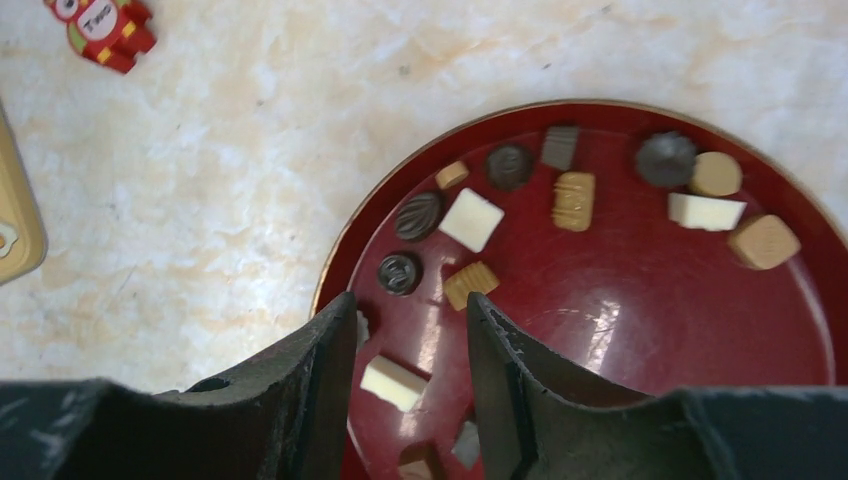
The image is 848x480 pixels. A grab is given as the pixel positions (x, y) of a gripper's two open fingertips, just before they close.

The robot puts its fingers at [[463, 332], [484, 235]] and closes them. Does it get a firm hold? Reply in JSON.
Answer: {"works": false, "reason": "blocked"}

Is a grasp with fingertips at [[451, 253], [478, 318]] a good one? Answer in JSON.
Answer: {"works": true}

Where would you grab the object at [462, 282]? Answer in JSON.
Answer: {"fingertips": [[416, 306], [527, 253]]}

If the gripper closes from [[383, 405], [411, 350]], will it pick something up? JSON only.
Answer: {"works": true}

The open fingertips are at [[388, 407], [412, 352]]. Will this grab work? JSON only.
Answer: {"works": true}

